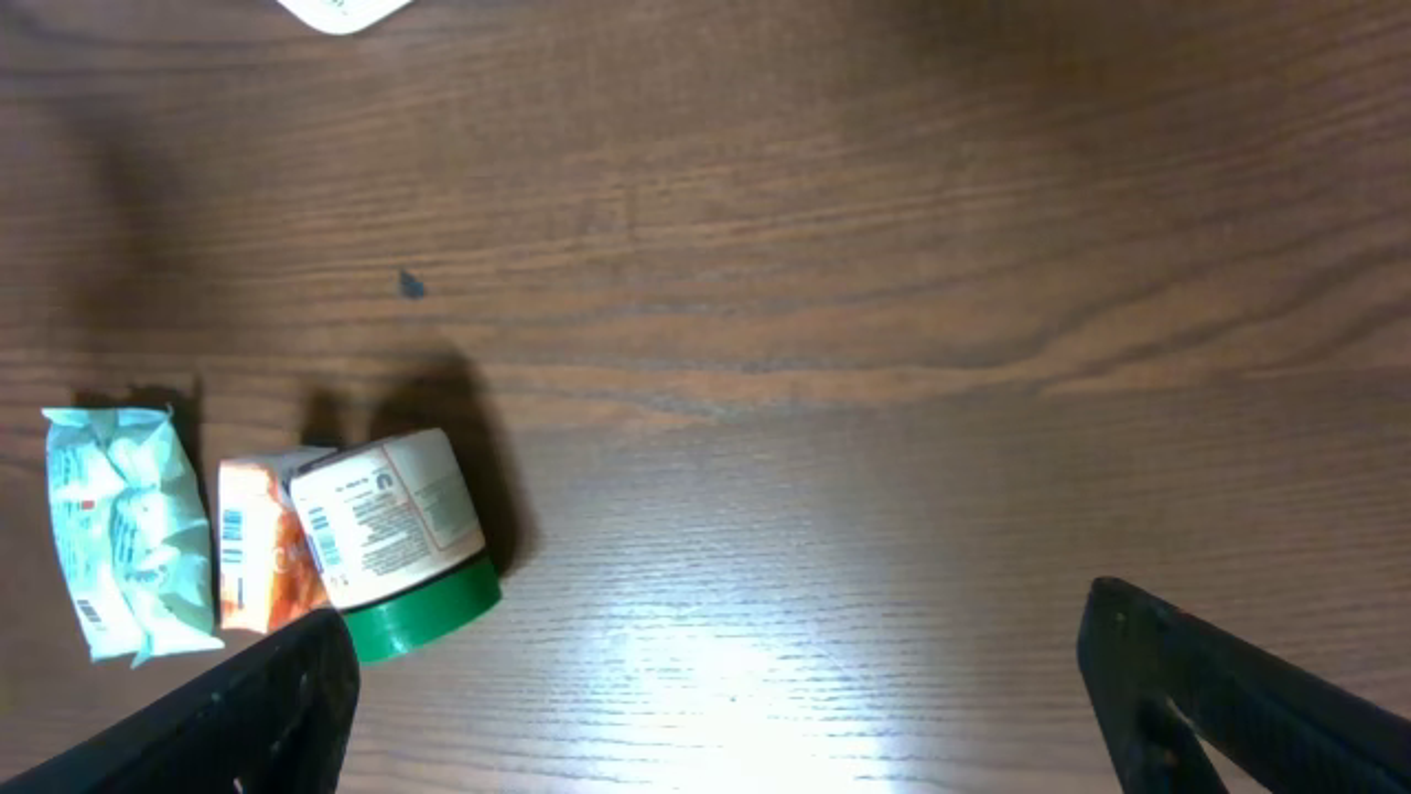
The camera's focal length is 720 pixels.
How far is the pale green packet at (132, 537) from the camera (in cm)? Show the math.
Physical size ≈ 12.8 cm
Edges: (114, 408), (149, 657)
Size in pixels = sqrt((149 - 114)^2 + (657 - 408)^2) = 251 px
Depth = focal length * physical size / size in pixels = 720 * 12.8 / 251 = 36.7 cm
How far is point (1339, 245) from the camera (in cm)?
27.8
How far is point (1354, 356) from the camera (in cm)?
27.9
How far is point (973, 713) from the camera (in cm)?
31.1
